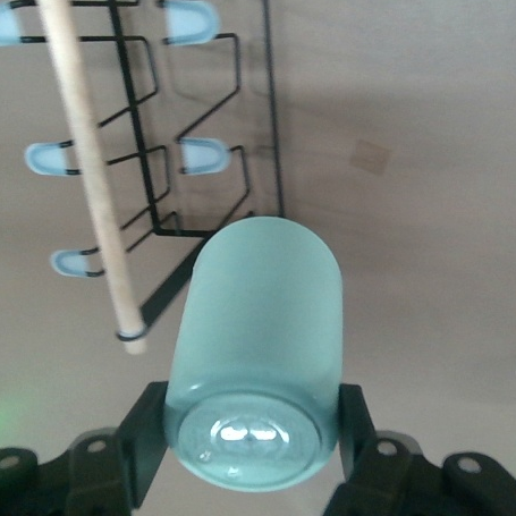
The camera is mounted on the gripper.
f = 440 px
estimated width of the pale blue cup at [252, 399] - 2.2 inches.
